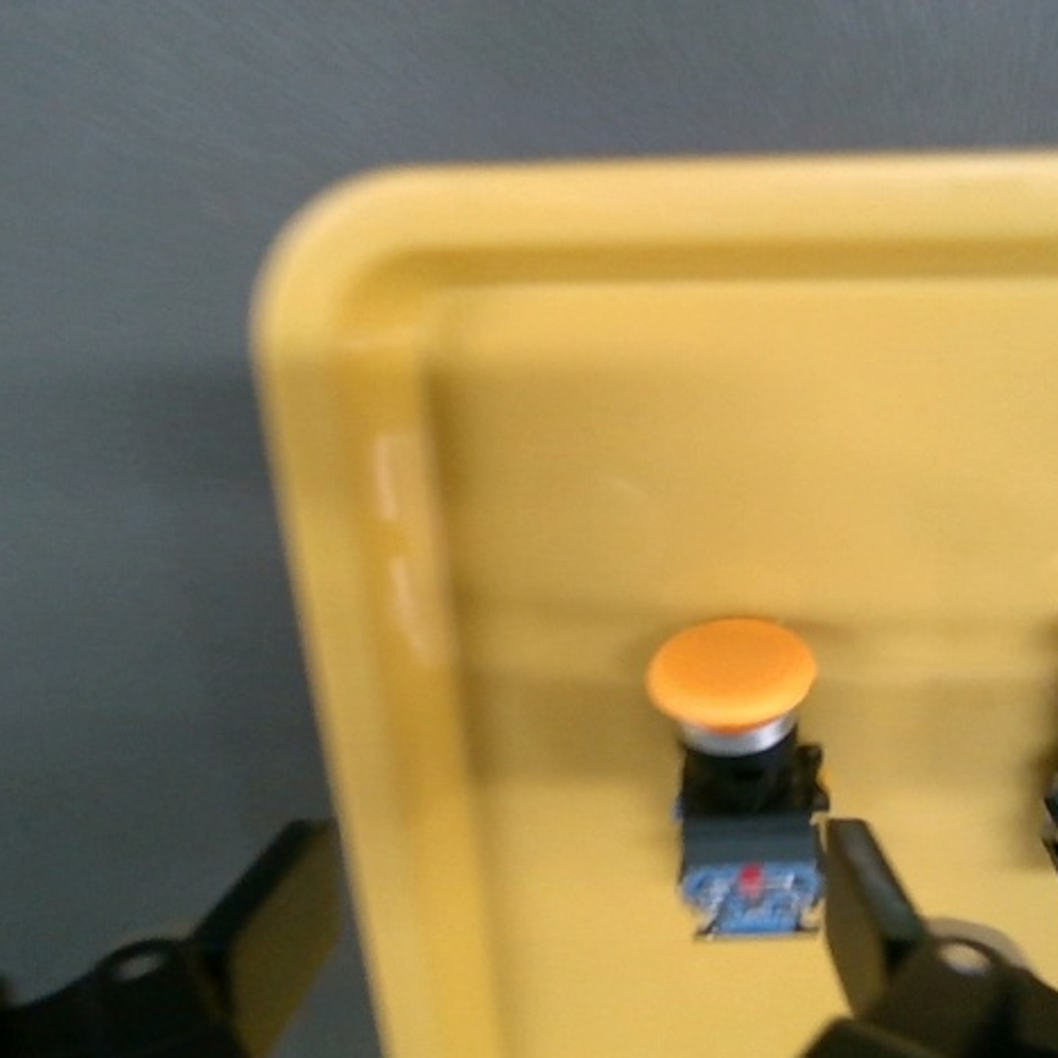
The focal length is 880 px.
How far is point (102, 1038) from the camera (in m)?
0.093
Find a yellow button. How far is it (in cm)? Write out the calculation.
Position in the image: (731, 672)
Edge pixels: (647, 673), (814, 673)
Size in the image = 814 - 647 = 167 px
Real size: about 3.8 cm
Distance = focal length * real size / size in the image = 880 * 3.8 / 167 = 20.0 cm
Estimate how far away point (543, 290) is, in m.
0.195
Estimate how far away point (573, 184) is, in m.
0.165
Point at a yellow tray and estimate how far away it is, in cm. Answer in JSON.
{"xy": [925, 412], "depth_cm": 19.7}
